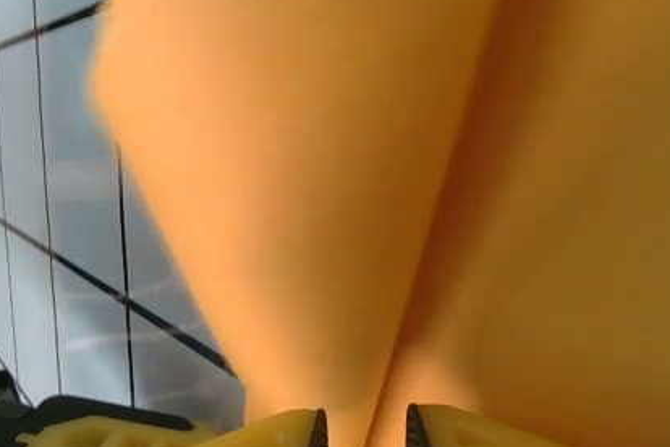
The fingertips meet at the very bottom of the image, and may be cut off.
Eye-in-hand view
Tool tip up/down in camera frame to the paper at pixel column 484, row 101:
up
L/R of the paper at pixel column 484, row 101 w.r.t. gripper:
right
